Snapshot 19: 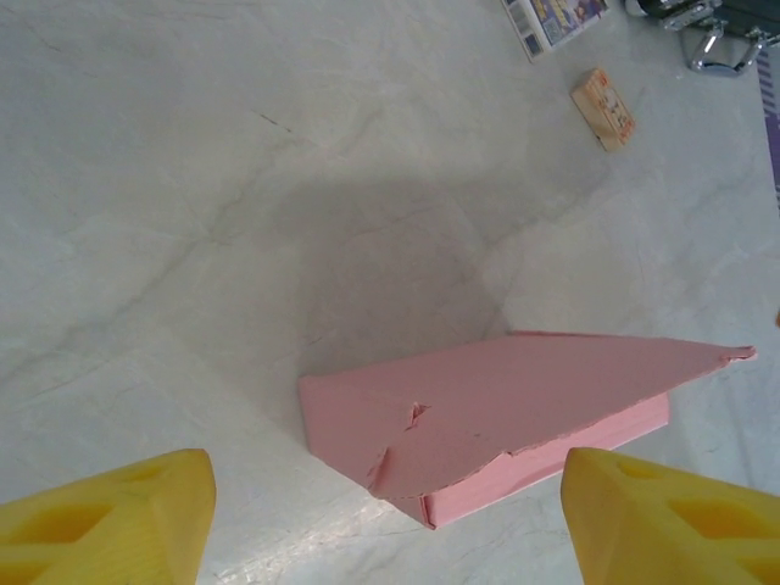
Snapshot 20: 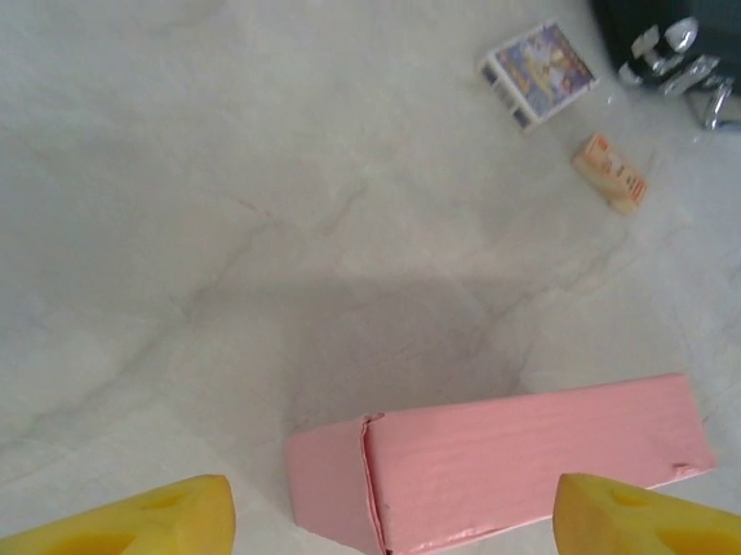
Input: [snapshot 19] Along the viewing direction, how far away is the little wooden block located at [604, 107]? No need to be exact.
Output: About 14 inches.
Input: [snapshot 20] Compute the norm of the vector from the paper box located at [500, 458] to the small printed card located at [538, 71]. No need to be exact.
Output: About 12 inches.
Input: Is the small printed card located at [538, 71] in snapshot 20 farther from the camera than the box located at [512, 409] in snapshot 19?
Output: Yes.
